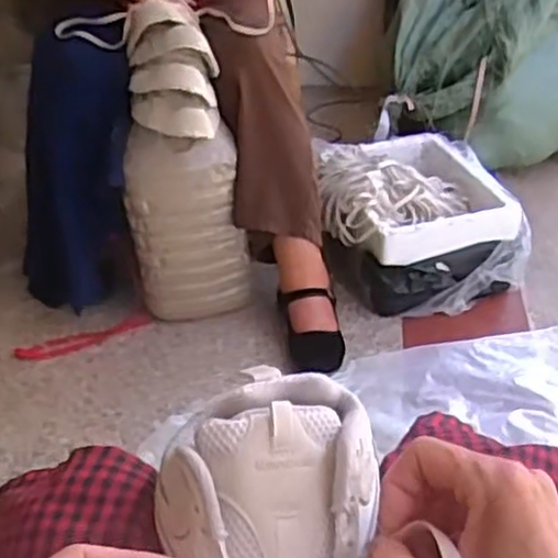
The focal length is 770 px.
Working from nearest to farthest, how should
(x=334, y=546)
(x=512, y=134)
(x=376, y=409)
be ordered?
(x=334, y=546) < (x=376, y=409) < (x=512, y=134)

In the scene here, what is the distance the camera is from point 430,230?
1212 millimetres

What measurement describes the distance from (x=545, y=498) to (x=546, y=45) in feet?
4.600

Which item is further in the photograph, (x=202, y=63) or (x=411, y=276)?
(x=411, y=276)

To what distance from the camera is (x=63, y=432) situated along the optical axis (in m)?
1.099

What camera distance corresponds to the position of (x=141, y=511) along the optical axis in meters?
0.397

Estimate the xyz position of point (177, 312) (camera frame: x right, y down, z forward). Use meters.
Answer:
(-0.166, 0.057, 1.292)

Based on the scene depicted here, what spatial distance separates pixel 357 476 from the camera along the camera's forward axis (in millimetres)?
379

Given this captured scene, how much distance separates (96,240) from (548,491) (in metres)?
0.993

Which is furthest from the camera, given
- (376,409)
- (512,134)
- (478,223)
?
(512,134)

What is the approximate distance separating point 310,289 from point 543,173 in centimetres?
74.2

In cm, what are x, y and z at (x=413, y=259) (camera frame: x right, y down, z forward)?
(21.4, -3.0, 121.8)

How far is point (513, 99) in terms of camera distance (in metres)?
1.519

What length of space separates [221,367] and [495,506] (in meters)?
0.907

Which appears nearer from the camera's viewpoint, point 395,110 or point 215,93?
point 215,93

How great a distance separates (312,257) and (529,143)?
63.3 cm

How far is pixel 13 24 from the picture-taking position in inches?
65.29

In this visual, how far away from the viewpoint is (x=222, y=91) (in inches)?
45.36

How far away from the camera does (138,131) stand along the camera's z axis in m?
1.127

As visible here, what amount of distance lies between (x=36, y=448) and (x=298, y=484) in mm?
803

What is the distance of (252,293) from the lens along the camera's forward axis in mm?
1295

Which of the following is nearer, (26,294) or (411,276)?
(411,276)

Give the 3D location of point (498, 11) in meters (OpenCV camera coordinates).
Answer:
(0.428, -0.519, 1.519)
